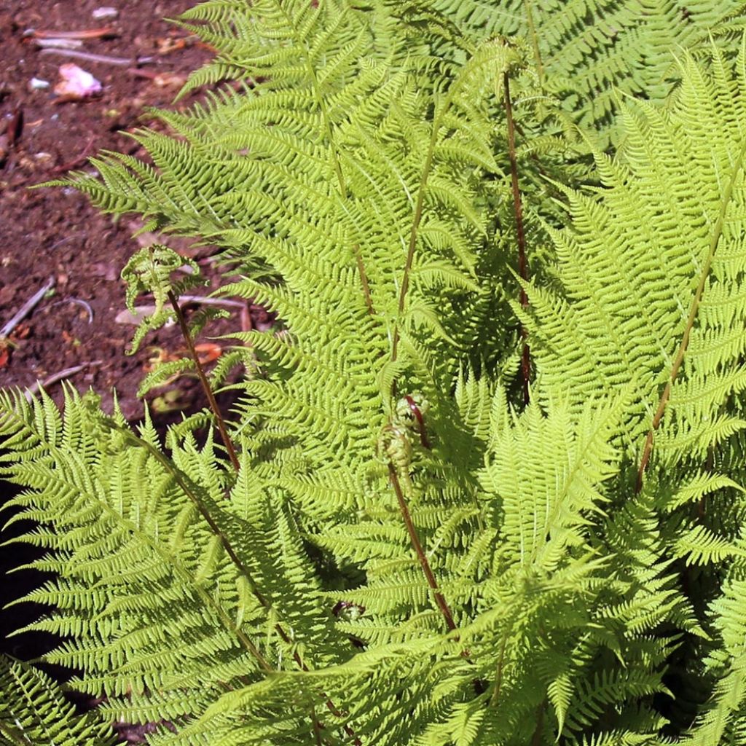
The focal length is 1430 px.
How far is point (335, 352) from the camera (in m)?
1.324
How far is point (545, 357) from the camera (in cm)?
126.0
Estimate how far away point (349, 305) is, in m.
1.304
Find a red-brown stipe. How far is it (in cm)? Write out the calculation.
Pixel: (419, 421)
Opposite edges: (408, 395), (429, 449)
Size in the image = sqrt((429 - 408)**2 + (449 - 395)**2) = 58 px
Real size ~ 4.3 cm
Depth = focal length * real size / size in the image = 1430 * 4.3 / 58 = 106.0 cm
